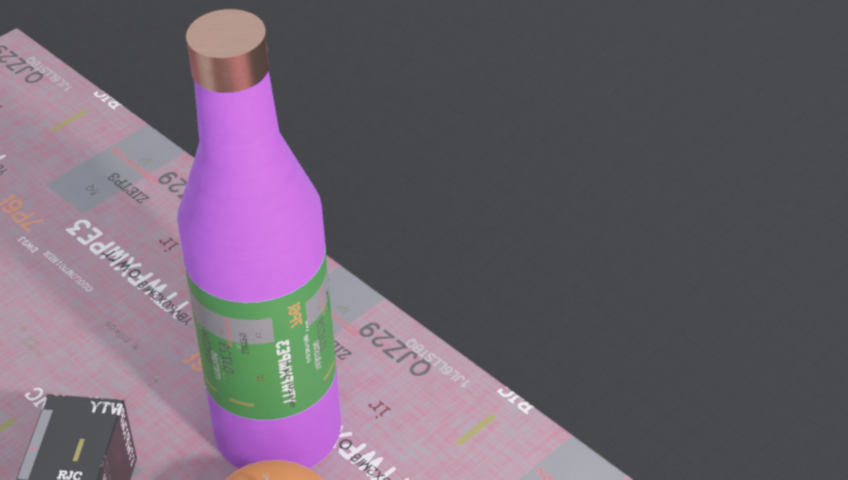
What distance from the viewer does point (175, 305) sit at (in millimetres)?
899

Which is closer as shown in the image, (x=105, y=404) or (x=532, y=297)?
(x=105, y=404)

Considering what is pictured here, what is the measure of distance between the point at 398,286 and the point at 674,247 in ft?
1.04

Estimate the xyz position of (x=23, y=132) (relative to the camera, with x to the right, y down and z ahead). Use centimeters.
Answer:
(-22.3, -6.0, 99.8)

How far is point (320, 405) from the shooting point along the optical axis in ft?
2.63

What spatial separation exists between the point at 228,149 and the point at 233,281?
6.1 centimetres

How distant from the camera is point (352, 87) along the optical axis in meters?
2.26

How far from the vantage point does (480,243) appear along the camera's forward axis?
205.3 cm

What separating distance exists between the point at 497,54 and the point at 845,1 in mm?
471

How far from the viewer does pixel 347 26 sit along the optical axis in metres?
2.35

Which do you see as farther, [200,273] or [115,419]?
[115,419]

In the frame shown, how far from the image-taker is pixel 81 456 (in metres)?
0.78

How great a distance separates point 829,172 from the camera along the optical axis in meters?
2.12

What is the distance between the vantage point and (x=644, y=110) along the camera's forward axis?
2213 mm

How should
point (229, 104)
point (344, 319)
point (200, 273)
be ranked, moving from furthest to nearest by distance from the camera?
1. point (344, 319)
2. point (200, 273)
3. point (229, 104)

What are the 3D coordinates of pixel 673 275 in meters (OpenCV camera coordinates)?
(0.279, 0.040, 2.007)

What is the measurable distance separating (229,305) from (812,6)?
1750 mm

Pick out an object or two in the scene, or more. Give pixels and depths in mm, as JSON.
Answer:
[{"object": "bottle", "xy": [255, 259], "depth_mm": 722}]
